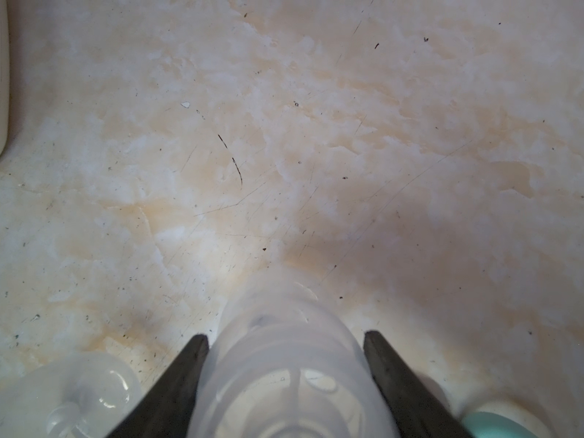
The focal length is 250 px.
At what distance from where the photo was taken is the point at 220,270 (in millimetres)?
197

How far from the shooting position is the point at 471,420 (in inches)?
7.35

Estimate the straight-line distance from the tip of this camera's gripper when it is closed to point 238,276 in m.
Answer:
0.109

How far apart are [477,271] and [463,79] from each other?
0.540 ft

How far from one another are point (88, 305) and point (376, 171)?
0.257 m

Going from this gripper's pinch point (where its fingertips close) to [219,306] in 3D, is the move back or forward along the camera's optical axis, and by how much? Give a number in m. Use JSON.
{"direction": "forward", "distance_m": 0.097}

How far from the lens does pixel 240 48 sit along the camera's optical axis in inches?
8.95

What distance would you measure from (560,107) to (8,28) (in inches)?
20.31

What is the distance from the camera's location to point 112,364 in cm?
18.3

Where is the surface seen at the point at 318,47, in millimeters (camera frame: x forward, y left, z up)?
(231, -25, 151)

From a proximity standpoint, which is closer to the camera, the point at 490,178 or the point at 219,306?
the point at 219,306

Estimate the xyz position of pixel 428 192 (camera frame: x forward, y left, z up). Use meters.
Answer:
(0.216, -0.117, 0.021)

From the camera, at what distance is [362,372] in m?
0.076

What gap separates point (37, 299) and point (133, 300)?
0.077m

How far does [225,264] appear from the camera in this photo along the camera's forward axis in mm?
198

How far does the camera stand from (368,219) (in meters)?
0.209

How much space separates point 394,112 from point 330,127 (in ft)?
0.200

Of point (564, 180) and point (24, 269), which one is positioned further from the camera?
point (564, 180)

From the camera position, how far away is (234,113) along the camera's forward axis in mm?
217

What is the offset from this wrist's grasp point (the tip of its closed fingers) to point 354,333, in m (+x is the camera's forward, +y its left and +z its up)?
(0.099, -0.052, -0.034)

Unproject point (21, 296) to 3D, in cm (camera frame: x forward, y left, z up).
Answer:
(18.7, 21.4, -5.7)

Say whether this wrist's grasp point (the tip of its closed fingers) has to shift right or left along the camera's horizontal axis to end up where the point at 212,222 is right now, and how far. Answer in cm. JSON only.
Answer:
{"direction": "left", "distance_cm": 6.3}

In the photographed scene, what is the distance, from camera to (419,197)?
214mm

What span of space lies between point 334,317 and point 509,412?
14.5 centimetres

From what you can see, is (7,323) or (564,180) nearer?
(7,323)
